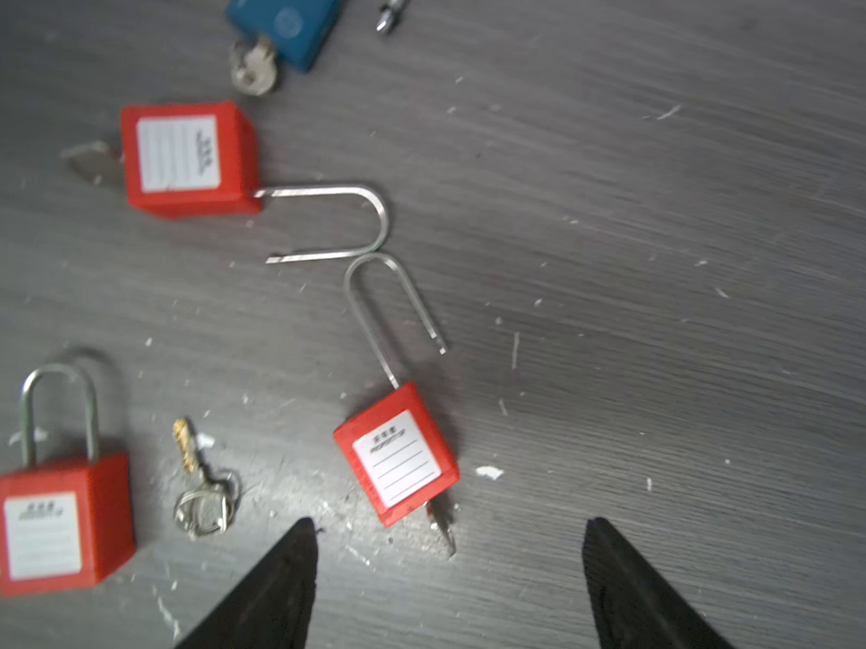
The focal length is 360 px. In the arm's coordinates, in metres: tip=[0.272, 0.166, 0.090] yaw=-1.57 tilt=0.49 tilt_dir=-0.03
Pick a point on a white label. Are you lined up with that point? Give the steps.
White label: at (42, 528)
Going straight down, the gripper lands at: (448, 454)
Gap right in the image ~ -0.165 m
Gap up in the image ~ -0.025 m
Image right, in the arm's axes = (cos(yaw), sin(yaw)) = (cos(-1.57), sin(-1.57)) = (0.001, -1.000)
Image up, in the arm's axes = (-sin(yaw), cos(yaw)) = (1.000, 0.001)
Move = gap right * image right + gap up * image up = -0.165 * (0.001, -1.000) + (-0.025) * (1.000, 0.001) = (-0.025, 0.165) m
New position = tip + move = (0.272, 0.166) + (-0.025, 0.165) = (0.247, 0.331) m
Length of the move = sqrt((-0.025)**2 + 0.165**2) = 0.167 m
Lined up (within 0.02 m)? 0.167 >= 0.02, so no
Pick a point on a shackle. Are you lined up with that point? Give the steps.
Shackle: at (57, 368)
Going straight down, the gripper lands at: (448, 454)
Gap right in the image ~ -0.173 m
Gap up in the image ~ 0.035 m
Image right, in the arm's axes = (cos(yaw), sin(yaw)) = (cos(-1.57), sin(-1.57)) = (0.001, -1.000)
Image up, in the arm's axes = (-sin(yaw), cos(yaw)) = (1.000, 0.001)
Move = gap right * image right + gap up * image up = -0.173 * (0.001, -1.000) + 0.035 * (1.000, 0.001) = (0.035, 0.173) m
New position = tip + move = (0.272, 0.166) + (0.035, 0.173) = (0.307, 0.339) m
Length of the move = sqrt(0.035**2 + 0.173**2) = 0.177 m
Lined up (within 0.02 m)? 0.177 >= 0.02, so no
